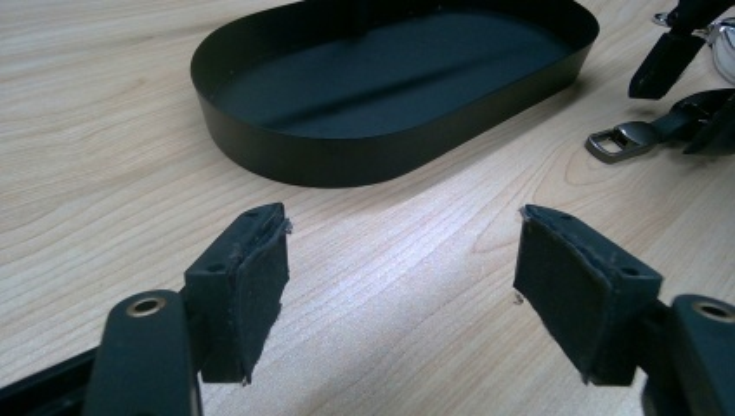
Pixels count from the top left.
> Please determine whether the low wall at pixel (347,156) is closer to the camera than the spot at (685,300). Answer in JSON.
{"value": false}
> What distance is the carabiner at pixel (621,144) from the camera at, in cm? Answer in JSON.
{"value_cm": 21.8}
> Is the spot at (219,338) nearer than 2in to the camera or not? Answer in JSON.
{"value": false}
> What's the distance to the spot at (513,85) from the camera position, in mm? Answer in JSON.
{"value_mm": 213}
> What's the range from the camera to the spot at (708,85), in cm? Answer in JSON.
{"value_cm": 27.5}
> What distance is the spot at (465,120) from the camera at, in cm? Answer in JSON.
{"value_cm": 20.1}
